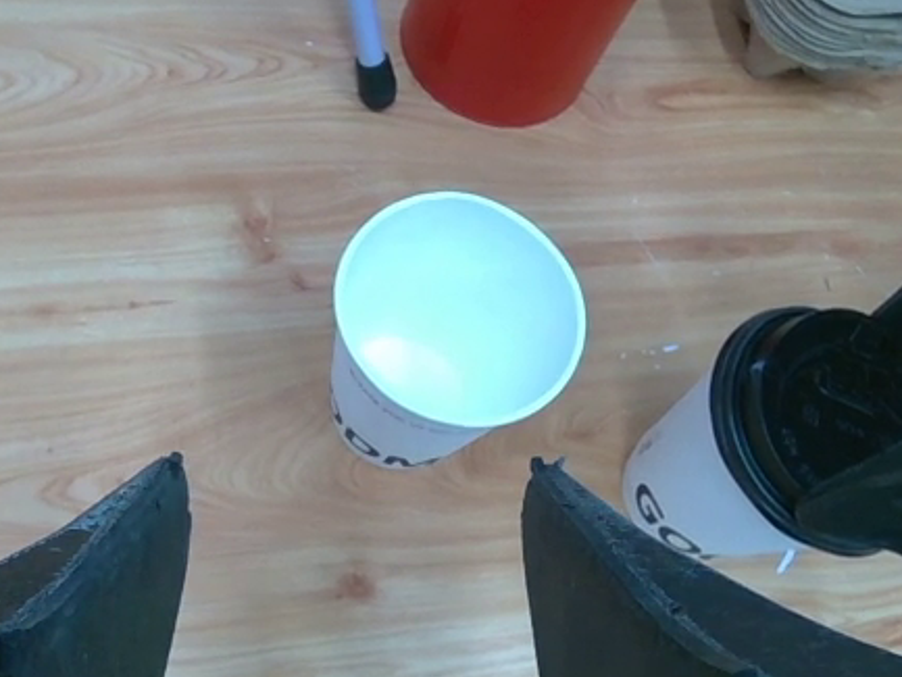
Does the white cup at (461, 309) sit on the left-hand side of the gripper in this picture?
Nope

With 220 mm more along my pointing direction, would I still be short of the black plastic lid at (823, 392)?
Nope

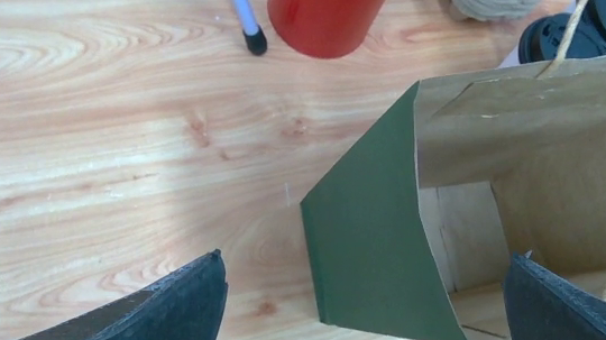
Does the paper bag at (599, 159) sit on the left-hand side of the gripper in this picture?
Nope

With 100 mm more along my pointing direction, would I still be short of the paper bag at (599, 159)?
Yep

